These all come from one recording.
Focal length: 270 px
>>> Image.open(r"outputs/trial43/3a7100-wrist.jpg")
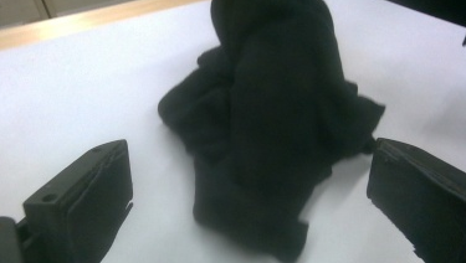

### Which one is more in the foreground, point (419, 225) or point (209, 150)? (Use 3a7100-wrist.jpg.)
point (419, 225)

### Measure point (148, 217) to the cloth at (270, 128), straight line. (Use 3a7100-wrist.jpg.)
roughly 99 mm

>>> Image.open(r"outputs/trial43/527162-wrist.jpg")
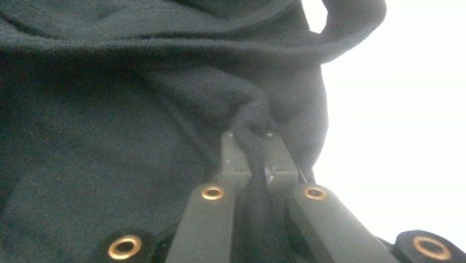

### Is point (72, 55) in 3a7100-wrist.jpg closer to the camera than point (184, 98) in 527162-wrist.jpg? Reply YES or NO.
NO

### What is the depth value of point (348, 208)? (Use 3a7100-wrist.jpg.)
roughly 195 mm

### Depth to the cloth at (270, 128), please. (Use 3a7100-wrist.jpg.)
roughly 170 mm

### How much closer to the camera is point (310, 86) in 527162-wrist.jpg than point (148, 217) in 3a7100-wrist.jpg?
46 mm

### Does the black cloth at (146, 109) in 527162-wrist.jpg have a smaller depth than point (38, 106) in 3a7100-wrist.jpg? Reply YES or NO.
YES

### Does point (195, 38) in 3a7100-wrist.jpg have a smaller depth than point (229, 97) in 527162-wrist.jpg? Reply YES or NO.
NO

